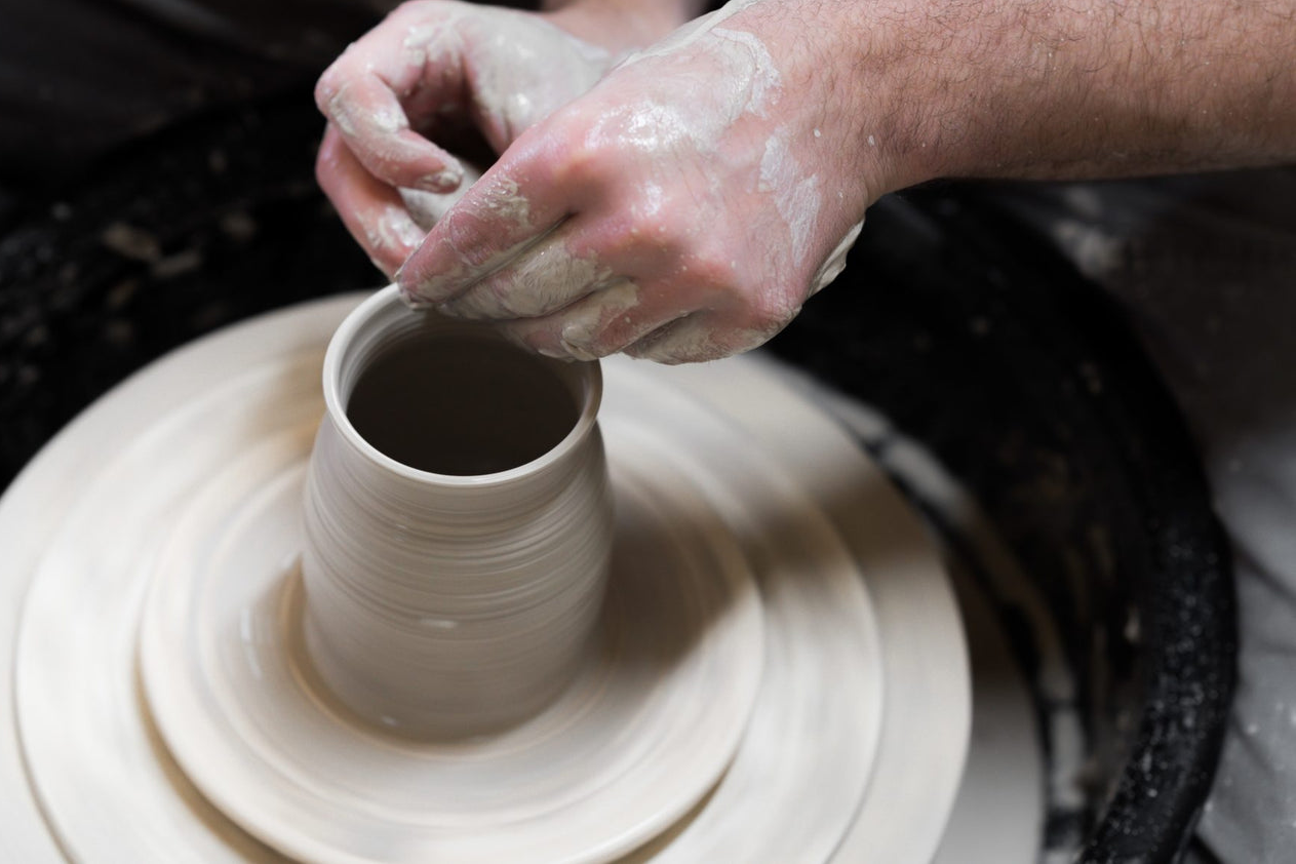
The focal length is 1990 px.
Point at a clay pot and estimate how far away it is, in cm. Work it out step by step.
Pixel: (449, 524)
Edge pixels: (440, 315), (459, 734)
Size in pixels = sqrt((459 - 440)**2 + (734 - 315)**2) = 419 px
True size ~ 11.5 cm
Depth = focal length * true size / size in pixels = 1990 * 11.5 / 419 = 54.6 cm
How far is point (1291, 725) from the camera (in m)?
0.583
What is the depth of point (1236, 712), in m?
0.595
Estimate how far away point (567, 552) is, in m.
0.539
